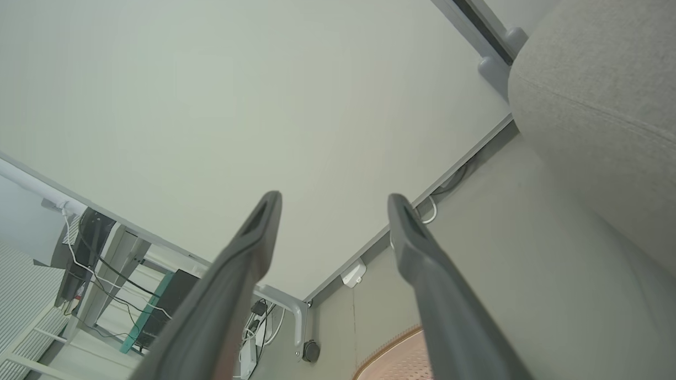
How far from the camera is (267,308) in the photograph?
141.7 centimetres

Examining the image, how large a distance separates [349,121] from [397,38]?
210mm

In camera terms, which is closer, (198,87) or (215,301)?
(215,301)

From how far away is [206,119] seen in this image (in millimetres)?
653

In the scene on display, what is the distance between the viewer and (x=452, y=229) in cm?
73.0

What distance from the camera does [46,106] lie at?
0.621 m

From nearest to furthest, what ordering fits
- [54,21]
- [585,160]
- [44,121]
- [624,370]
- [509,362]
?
[509,362], [585,160], [624,370], [54,21], [44,121]

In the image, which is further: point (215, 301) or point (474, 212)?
point (474, 212)

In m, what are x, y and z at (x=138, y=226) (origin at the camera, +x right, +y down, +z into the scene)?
(-0.613, 0.114, 0.814)

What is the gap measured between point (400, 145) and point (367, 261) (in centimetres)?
45.4

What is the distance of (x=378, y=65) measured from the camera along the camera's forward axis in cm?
60.4

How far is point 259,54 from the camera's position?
58.4 centimetres

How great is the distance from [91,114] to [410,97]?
0.779 metres

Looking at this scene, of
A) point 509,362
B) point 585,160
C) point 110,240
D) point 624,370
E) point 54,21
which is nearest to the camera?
point 509,362

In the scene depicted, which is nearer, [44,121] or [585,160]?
[585,160]

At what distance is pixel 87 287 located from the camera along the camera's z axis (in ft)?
3.562

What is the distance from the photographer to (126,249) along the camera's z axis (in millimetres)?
1036

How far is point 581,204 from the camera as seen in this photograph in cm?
50.0

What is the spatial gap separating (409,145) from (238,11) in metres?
0.492

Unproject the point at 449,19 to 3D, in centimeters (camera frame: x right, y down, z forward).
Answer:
(23.6, -36.2, 56.1)

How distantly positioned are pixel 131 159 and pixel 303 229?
50.5cm

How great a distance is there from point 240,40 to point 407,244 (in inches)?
25.06

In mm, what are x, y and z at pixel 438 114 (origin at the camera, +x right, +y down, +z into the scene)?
(248, -188, 668)
